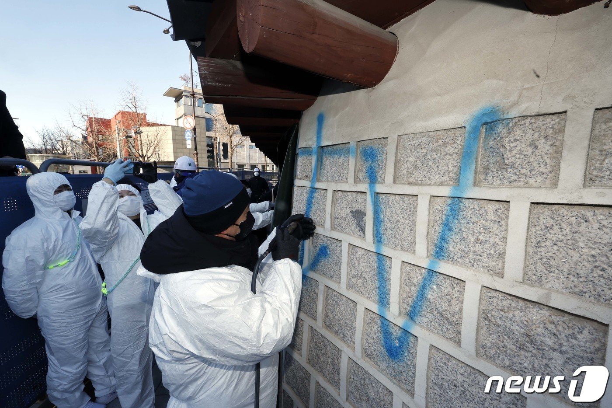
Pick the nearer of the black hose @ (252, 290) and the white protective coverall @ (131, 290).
Between the black hose @ (252, 290) and the white protective coverall @ (131, 290), the one more in the foreground is the black hose.
